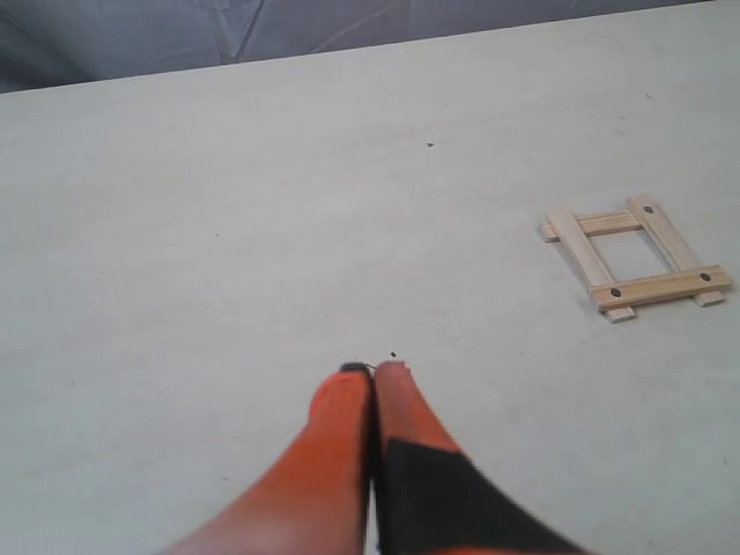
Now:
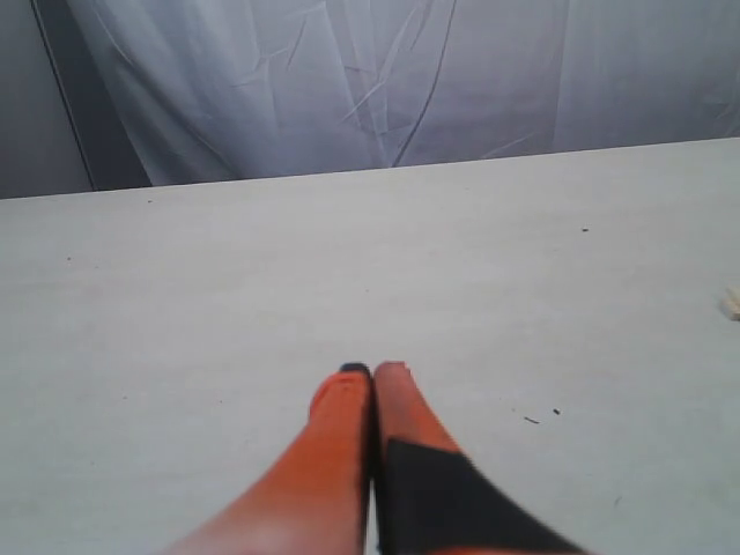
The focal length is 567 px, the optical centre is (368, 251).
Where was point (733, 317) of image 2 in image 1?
[548, 239]
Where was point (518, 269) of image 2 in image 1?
[368, 198]
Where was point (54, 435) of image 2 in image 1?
out of view
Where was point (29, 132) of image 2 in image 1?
out of view
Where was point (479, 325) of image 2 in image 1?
[331, 268]
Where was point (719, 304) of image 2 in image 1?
[538, 225]
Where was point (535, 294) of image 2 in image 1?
[383, 226]
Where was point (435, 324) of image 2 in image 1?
[289, 270]
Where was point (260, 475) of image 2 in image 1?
[129, 458]
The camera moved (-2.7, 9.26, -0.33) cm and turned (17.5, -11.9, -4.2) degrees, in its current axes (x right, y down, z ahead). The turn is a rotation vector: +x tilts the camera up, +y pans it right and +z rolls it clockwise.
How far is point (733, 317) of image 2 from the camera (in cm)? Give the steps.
Same point in image 1: (548, 239)
Lens distortion: small
With the camera's turn undone = (548, 239) rotated by (-17.5, 11.9, 4.2) degrees = (696, 445)
Shift in y = 445 − 317 = 128 px
Pixels from centre = 445 − 251 = 194 px
Depth = (focal length × move down − pixels from centre × move ahead) / shift = (567 × 9.26 − 194 × (-0.33)) / 128 = (5250.42 − (-64.02)) / 128 = 5314.44 / 128 = 41.5 cm
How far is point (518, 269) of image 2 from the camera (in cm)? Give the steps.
Same point in image 1: (368, 198)
Lens distortion: small
With the camera's turn undone = (368, 198) rotated by (-17.5, 11.9, 4.2) degrees = (487, 379)
Shift in y = 379 − 269 = 110 px
Pixels from centre = 379 − 251 = 128 px
Depth = (focal length × move down − pixels from centre × move ahead) / shift = (567 × 9.26 − 128 × (-0.33)) / 110 = (5250.42 − (-42.24)) / 110 = 5292.66 / 110 = 48.1 cm
